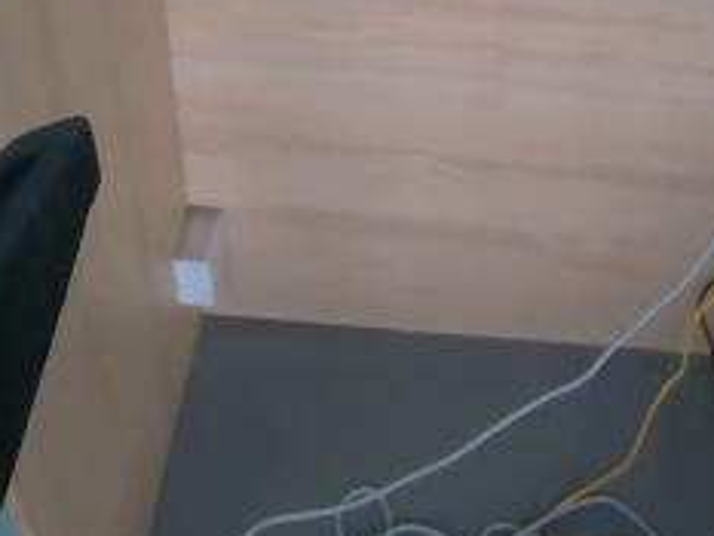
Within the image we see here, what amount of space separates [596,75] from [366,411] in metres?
0.532

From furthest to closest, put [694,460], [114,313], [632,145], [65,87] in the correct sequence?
[694,460] → [632,145] → [114,313] → [65,87]

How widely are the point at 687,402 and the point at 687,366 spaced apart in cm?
5.6

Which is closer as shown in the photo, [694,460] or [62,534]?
[62,534]

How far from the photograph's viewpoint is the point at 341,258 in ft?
4.199

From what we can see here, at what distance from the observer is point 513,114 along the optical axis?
42.27 inches

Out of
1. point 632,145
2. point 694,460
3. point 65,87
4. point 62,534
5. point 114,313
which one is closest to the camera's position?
point 65,87

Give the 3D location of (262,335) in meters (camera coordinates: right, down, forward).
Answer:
(-0.123, 0.089, 1.374)

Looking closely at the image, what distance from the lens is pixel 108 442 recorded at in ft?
3.186

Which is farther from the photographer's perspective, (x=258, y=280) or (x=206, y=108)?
(x=258, y=280)

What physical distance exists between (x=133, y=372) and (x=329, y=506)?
0.330m

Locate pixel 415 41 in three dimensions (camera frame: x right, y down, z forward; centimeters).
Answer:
(6.1, -22.9, 101.1)

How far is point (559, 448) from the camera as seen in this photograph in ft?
4.214

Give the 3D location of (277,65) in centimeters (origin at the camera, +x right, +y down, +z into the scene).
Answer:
(-8.1, -21.0, 105.0)

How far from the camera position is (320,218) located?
122.6 cm

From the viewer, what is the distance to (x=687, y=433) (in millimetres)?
1297

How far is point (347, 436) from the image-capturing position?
129.4 cm

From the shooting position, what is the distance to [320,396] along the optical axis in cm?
132.5

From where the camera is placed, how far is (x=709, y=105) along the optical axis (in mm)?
1044

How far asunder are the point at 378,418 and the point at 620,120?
0.492 metres

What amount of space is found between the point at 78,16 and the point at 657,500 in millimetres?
895

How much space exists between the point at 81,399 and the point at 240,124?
1.263 ft

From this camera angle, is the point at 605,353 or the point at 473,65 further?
the point at 605,353
